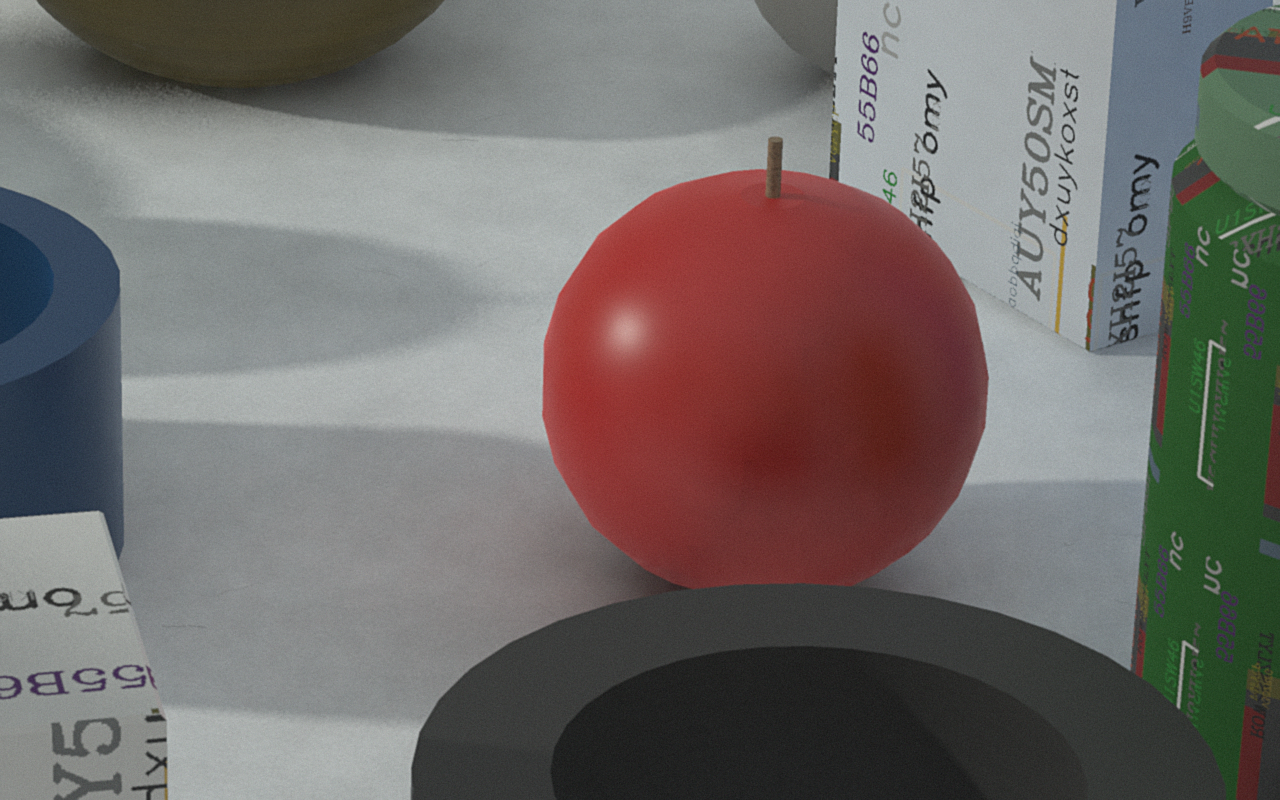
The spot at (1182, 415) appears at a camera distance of 0.777 meters.
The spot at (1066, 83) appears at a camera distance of 0.951 meters.
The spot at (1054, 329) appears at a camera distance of 0.972 meters.
